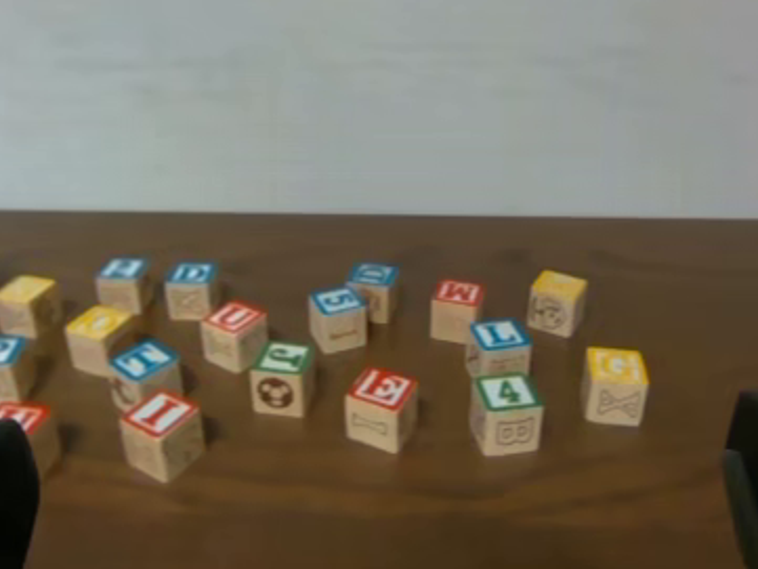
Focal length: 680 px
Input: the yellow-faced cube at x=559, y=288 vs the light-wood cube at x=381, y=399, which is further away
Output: yellow-faced cube
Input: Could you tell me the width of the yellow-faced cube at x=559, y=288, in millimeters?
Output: 38
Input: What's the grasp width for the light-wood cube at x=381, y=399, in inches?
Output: 1.5
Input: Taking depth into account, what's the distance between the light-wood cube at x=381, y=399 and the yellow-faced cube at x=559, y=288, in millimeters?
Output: 166
